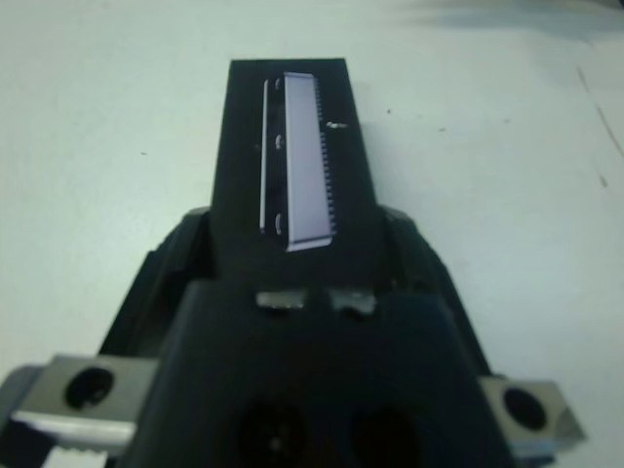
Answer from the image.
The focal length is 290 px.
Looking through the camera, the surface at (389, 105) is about 7 in away.
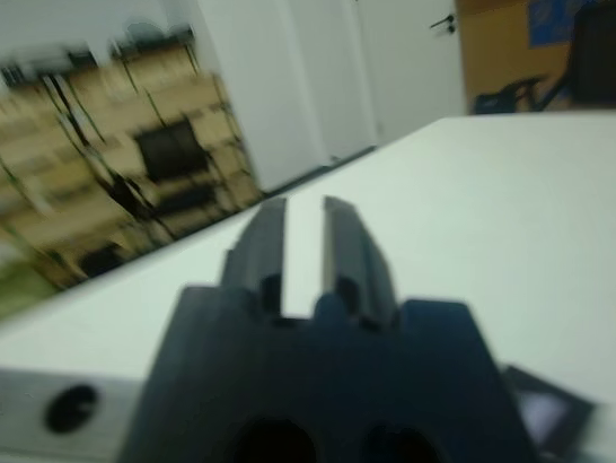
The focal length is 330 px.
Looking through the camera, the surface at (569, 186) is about 17 in away.
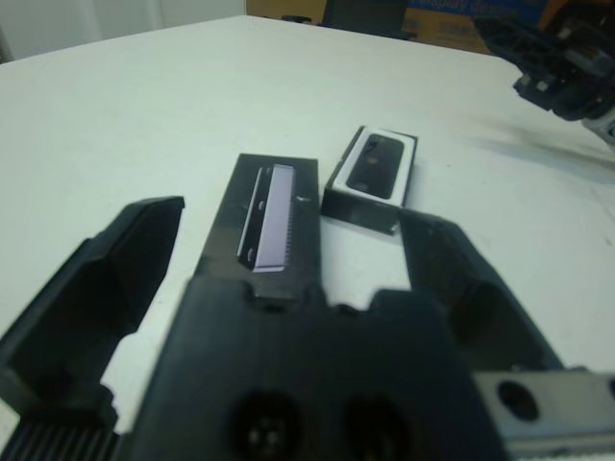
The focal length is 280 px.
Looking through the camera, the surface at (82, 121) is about 11 in away.
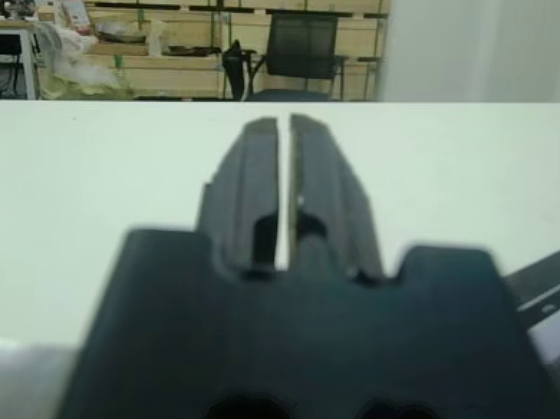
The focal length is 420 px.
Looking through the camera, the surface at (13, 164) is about 14 in away.
